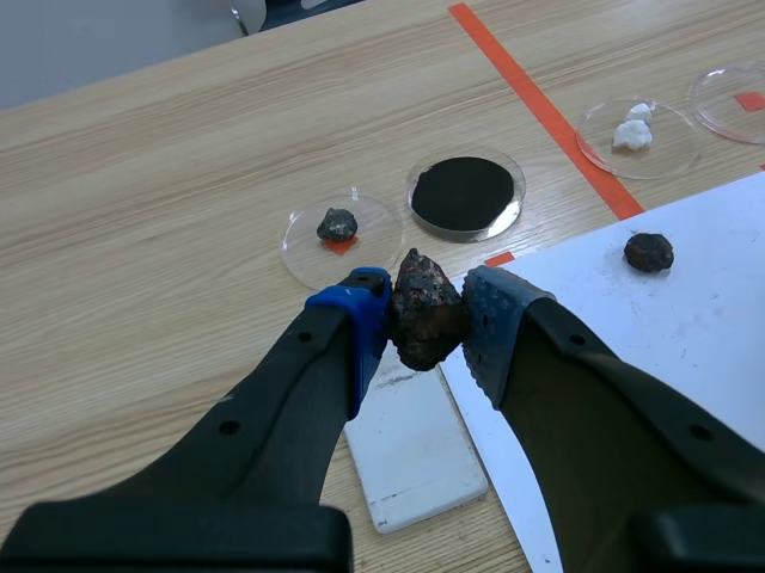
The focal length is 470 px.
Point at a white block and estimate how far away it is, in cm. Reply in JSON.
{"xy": [412, 442], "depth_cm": 25.7}
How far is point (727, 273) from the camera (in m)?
0.30
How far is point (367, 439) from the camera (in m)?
0.26
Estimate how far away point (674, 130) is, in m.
0.37
